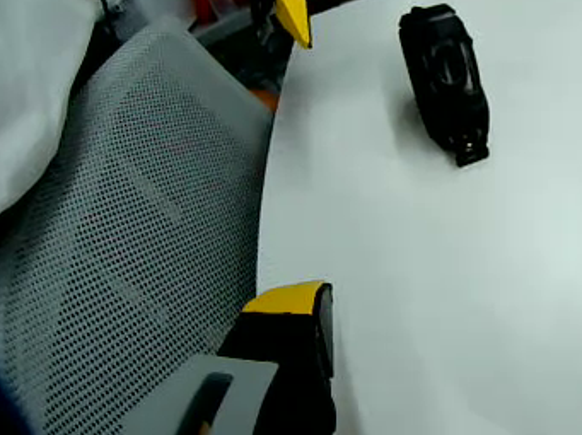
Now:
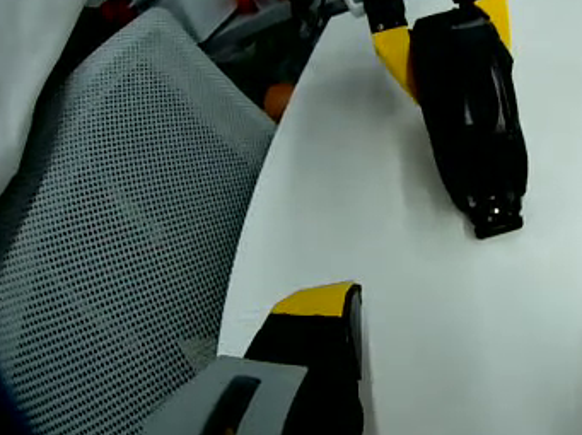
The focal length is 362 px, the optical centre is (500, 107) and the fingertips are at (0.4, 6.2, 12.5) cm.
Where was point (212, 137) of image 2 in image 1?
[222, 126]
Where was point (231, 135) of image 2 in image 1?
[238, 123]
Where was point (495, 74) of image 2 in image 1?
[463, 47]
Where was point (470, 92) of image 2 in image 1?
[447, 59]
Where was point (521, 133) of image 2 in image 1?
[487, 93]
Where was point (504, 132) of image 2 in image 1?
[475, 92]
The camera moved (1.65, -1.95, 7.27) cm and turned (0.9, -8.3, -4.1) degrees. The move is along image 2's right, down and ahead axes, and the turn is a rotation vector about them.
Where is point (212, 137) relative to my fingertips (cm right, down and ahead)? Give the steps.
Match in image 1: (222, 126)
Lens distortion: too large to triangulate
Depth by eye ~ 22.3 cm
Right of the camera ~ -23.2 cm
Down from the camera ~ 2.4 cm
Offset = (right, down, depth) - fingertips = (-23.2, 2.4, 22.3) - (0.4, 6.2, 12.5) = (-23.6, -3.8, 9.8) cm
Between the fingers? no
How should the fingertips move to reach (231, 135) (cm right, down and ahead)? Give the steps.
Match in image 1: (238, 123)
Lens distortion: large, but it has little effect on this depth
With the camera's turn undone = (238, 123) rotated by (-0.9, 8.3, 4.1) degrees = (310, 112)
Shift in x = 310 - 231 = 79 px
Pixels from centre = 310 - 500 = -190 px
Depth = (focal length * move right - pixels from centre * move ahead) / shift = (362 * 1.65 - (-190) * 7.27) / 79 = (597.3 - (-1381.3)) / 79 = 1978.6 / 79 = 25.0 cm
Right of the camera ~ -23.3 cm
Down from the camera ~ 2.5 cm
Offset = (right, down, depth) - fingertips = (-23.3, 2.5, 25.0) - (0.4, 6.2, 12.5) = (-23.7, -3.7, 12.5) cm
Between the fingers? no
